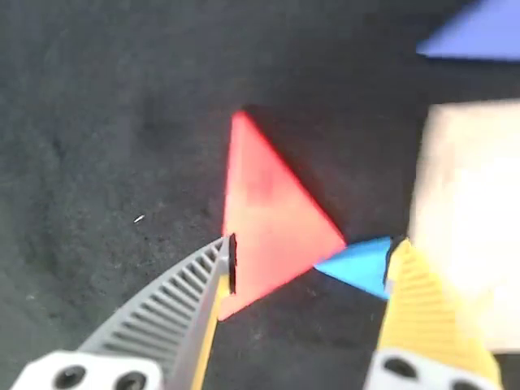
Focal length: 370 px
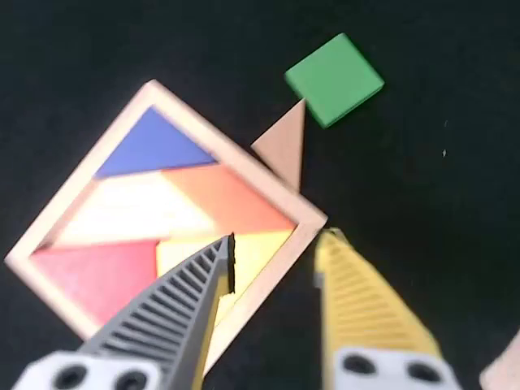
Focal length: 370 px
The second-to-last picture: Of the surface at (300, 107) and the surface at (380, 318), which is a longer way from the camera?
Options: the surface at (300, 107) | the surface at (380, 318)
the surface at (380, 318)
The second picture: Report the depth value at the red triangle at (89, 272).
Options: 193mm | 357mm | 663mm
193mm
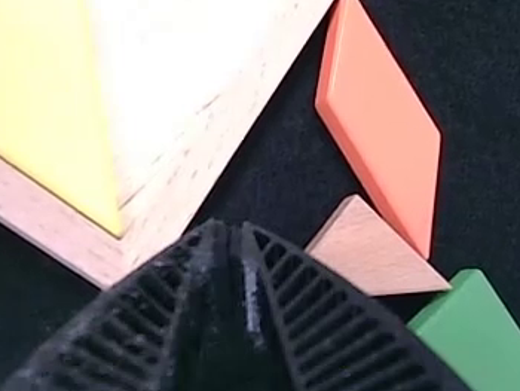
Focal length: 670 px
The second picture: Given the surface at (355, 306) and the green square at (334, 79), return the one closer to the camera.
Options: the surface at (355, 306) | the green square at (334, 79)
the surface at (355, 306)
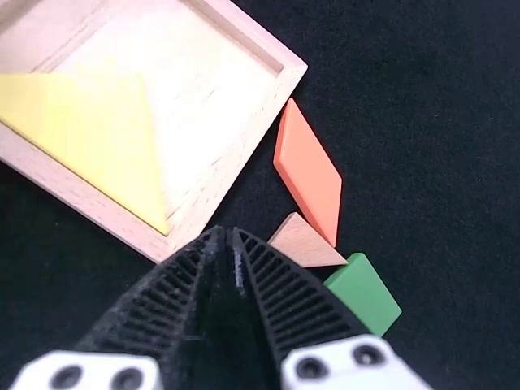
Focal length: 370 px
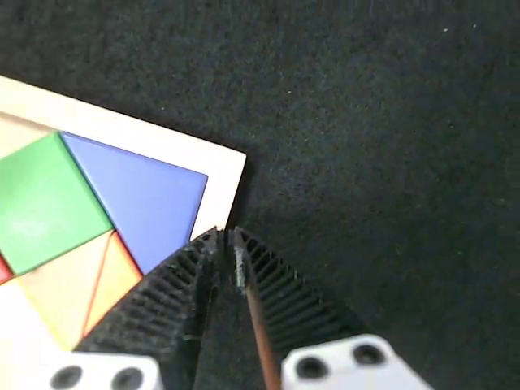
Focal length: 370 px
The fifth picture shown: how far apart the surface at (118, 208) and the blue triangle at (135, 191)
8mm
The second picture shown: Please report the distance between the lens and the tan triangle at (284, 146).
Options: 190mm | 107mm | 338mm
190mm
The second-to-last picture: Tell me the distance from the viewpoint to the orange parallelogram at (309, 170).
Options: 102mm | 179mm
179mm
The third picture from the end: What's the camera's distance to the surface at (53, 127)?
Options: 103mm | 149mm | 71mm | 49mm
149mm
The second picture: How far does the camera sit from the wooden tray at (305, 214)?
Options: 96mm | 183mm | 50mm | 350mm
183mm
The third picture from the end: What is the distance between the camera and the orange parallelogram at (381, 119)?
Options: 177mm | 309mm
177mm
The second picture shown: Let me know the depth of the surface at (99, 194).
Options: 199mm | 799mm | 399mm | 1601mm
199mm
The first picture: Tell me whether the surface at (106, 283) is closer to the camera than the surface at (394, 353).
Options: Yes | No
No
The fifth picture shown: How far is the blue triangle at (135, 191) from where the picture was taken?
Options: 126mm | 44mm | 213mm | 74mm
126mm
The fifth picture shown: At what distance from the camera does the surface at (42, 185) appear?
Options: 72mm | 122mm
122mm
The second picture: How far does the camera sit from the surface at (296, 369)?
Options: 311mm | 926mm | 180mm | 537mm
180mm
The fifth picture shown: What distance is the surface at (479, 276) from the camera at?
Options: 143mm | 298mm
143mm
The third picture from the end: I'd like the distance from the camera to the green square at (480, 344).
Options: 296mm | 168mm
168mm
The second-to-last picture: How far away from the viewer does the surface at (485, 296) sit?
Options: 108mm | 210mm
210mm
